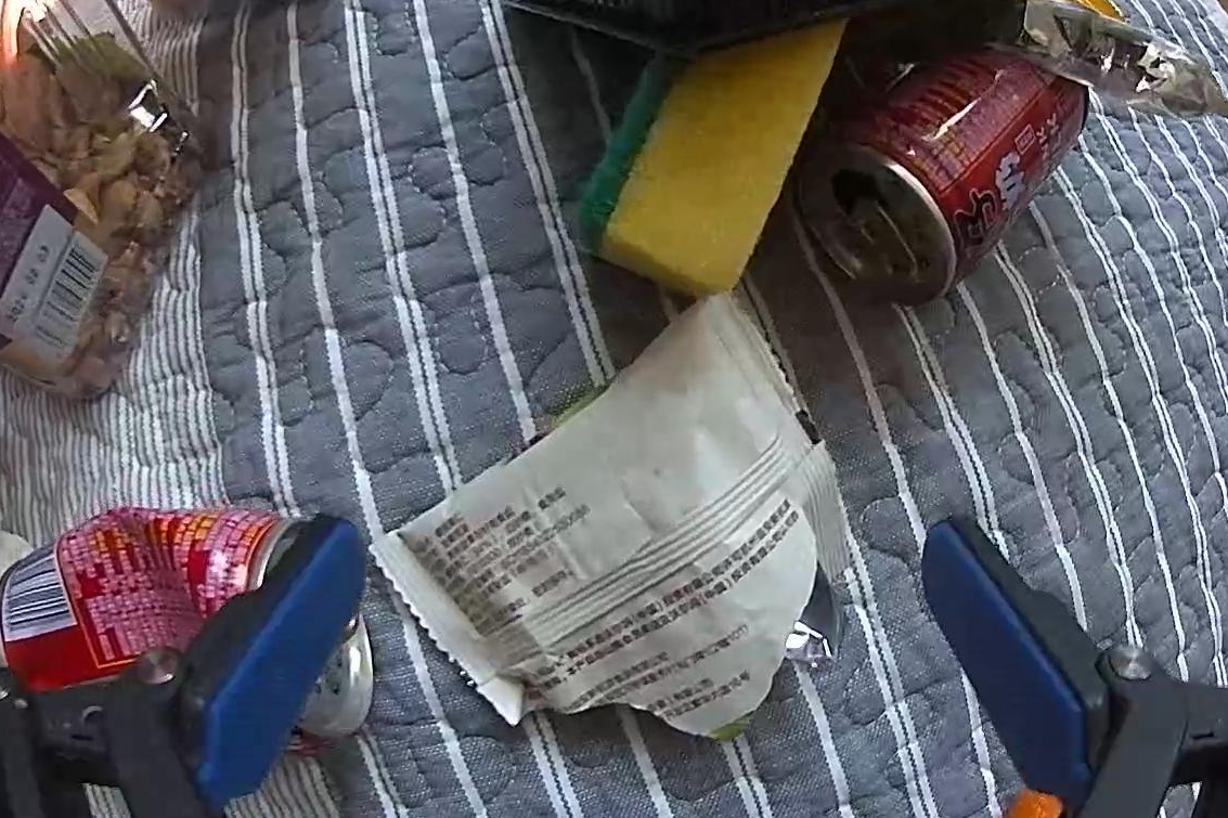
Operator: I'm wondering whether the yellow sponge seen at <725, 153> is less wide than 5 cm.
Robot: yes
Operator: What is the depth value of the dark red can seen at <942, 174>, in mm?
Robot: 137 mm
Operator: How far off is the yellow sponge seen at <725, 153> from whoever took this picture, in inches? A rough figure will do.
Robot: 5 in
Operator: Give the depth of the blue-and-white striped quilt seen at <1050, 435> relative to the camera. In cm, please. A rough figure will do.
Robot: 17 cm
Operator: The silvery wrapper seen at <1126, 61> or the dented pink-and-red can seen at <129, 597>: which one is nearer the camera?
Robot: the dented pink-and-red can
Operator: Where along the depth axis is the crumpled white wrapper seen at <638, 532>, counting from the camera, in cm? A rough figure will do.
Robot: 13 cm
